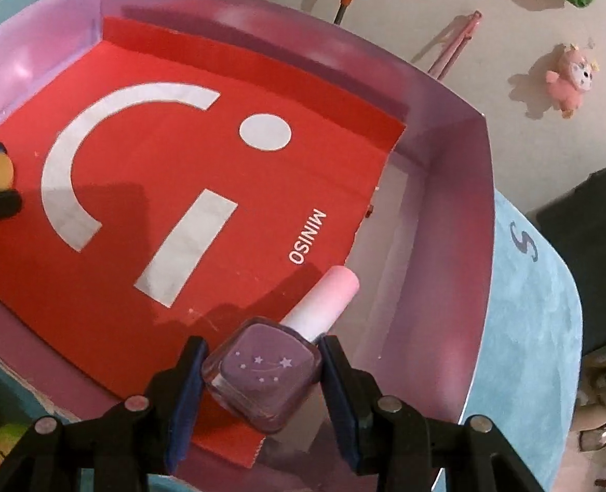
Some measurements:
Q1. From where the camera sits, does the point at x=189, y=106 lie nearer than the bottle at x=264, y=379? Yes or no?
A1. No.

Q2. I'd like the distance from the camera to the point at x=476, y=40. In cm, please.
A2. Around 77.1 centimeters.

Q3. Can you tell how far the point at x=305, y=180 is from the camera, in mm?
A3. Around 180 millimeters.

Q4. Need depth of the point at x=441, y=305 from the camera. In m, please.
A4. Around 0.127 meters.

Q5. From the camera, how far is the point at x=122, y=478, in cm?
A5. Around 4.2 centimeters.

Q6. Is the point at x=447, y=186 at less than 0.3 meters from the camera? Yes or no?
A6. Yes.

